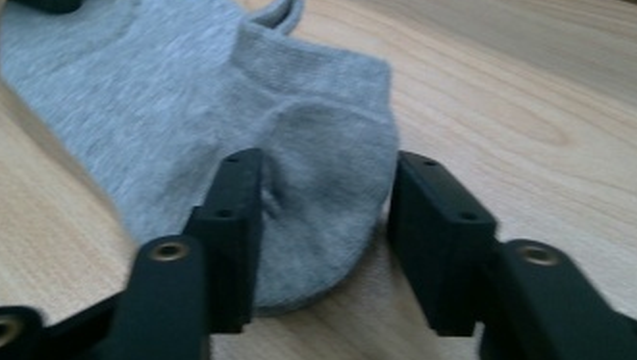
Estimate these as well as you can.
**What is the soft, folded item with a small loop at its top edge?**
It is a piece of grey fabric.

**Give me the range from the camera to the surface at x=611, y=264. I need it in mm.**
About 104 millimetres.

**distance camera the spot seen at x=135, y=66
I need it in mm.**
About 137 millimetres.

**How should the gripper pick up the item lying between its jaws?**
Pinch a fold and lift gently.

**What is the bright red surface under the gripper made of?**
The surface isn't red; it is pale and looks like wood.

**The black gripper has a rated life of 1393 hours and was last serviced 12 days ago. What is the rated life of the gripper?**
1393 hours

